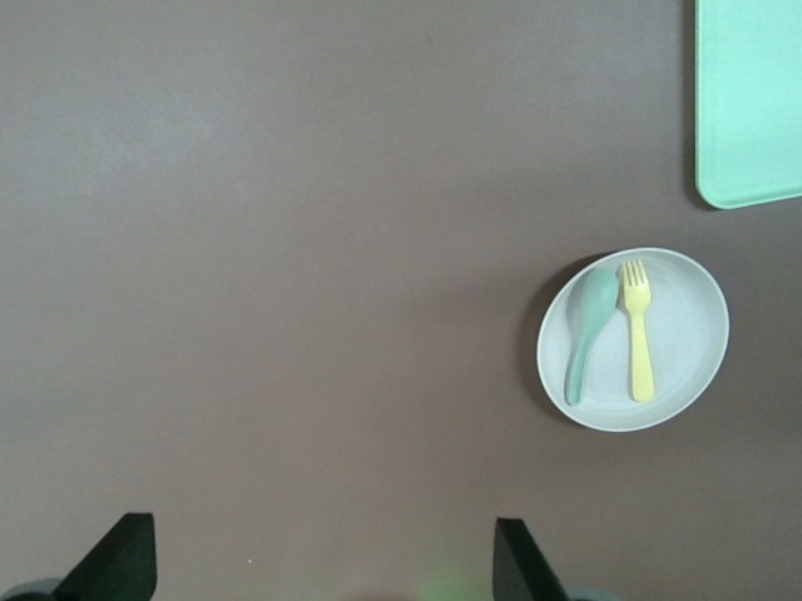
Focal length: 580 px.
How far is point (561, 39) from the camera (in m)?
0.521
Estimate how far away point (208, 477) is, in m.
0.647
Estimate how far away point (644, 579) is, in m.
0.705
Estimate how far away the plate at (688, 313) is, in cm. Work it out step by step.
Real size ≈ 20.0 cm
Edges: (543, 384), (722, 295)
Size in the image = √((722 - 543)² + (384 - 295)²) = 200 px
Distance = focal length · real size / size in the image = 580 · 20.0 / 200 = 58.0 cm
